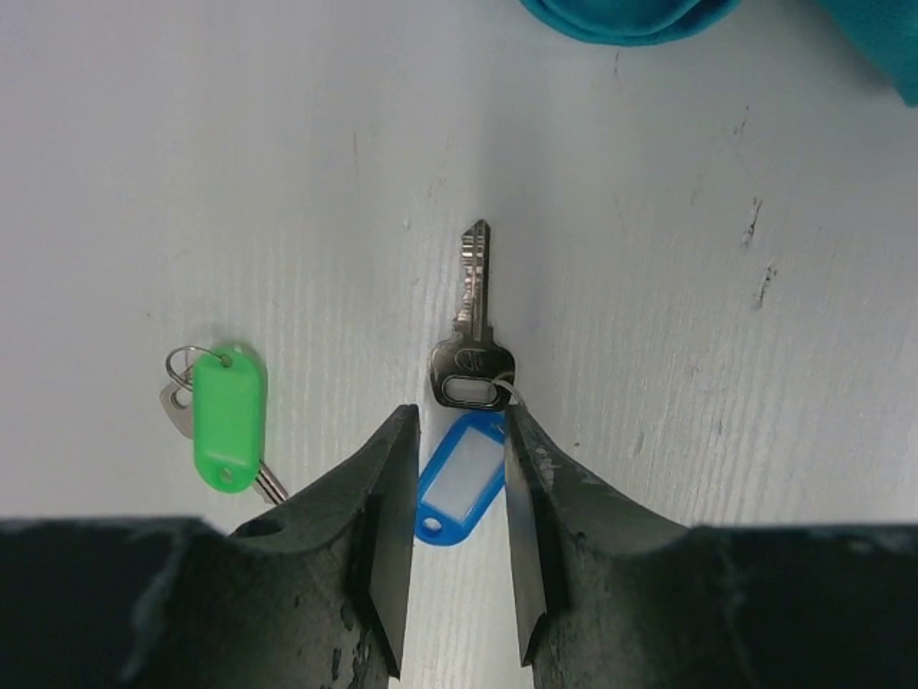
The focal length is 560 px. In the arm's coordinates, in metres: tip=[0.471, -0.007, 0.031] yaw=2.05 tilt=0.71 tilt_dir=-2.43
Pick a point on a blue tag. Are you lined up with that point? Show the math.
Blue tag: at (461, 481)
Going straight down, the gripper lands at: (466, 404)
Offset right in the image ~ -0.003 m
Offset up in the image ~ -0.025 m
Image right, in the arm's axes = (cos(yaw), sin(yaw)) = (cos(2.05), sin(2.05)) = (-0.461, 0.887)
Image up, in the arm's axes = (-sin(yaw), cos(yaw)) = (-0.887, -0.461)
Move = offset right * image right + offset up * image up = -0.003 * (-0.461, 0.887) + (-0.025) * (-0.887, -0.461) = (0.024, 0.009) m
Goal = tip + move = (0.471, -0.007) + (0.024, 0.009) = (0.495, 0.002) m
Length of the move = sqrt(0.024**2 + 0.009**2) = 0.026 m
Lined up (within 0.02 m)? 0.026 >= 0.02, so no
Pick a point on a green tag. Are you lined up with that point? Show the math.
Green tag: at (227, 394)
Going straight down, the gripper lands at: (466, 404)
Offset right in the image ~ -0.074 m
Offset up in the image ~ 0.000 m
Image right, in the arm's axes = (cos(yaw), sin(yaw)) = (cos(2.05), sin(2.05)) = (-0.461, 0.887)
Image up, in the arm's axes = (-sin(yaw), cos(yaw)) = (-0.887, -0.461)
Move = offset right * image right + offset up * image up = -0.074 * (-0.461, 0.887) + 0.000 * (-0.887, -0.461) = (0.034, -0.066) m
Goal = tip + move = (0.471, -0.007) + (0.034, -0.066) = (0.505, -0.073) m
Length of the move = sqrt(0.034**2 + (-0.066)**2) = 0.074 m
Lined up (within 0.02 m)? 0.074 >= 0.02, so no
